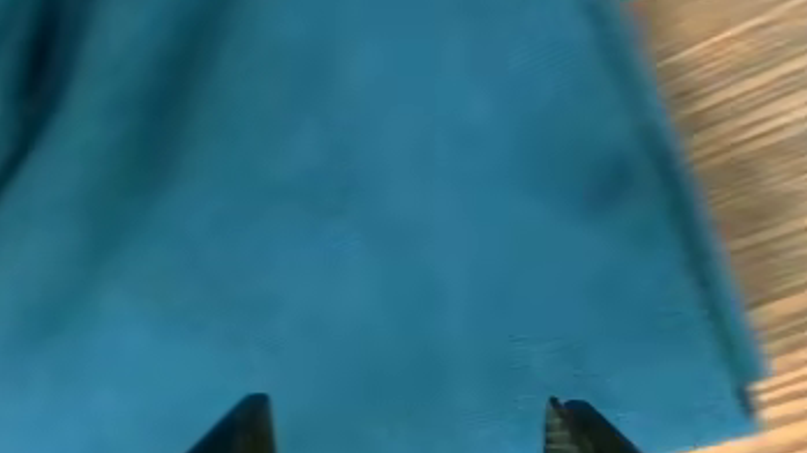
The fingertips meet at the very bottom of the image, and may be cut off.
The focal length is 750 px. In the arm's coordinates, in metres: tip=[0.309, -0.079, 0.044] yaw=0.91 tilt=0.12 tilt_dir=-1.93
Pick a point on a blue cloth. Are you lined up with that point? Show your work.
Blue cloth: pixel (181, 121)
Spot straight below the gripper: (462, 206)
Error right in the picture ≈ -0.055 m
Error up in the picture ≈ 0.014 m
Picture right, in the arm's axes = (cos(yaw), sin(yaw)) = (cos(0.91), sin(0.91)) = (0.614, 0.790)
Picture up, in the arm's axes = (-sin(yaw), cos(yaw)) = (-0.790, 0.614)
Move = error right * picture right + error up * picture up = -0.055 * (0.614, 0.790) + 0.014 * (-0.790, 0.614) = (-0.045, -0.035) m
Goal = tip + move = (0.309, -0.079) + (-0.045, -0.035) = (0.264, -0.114) m
Length of the move = sqrt((-0.045)^2 + (-0.035)^2) = 0.057 m
Lined up (within 0.02 m)? 0.057 >= 0.02, so no
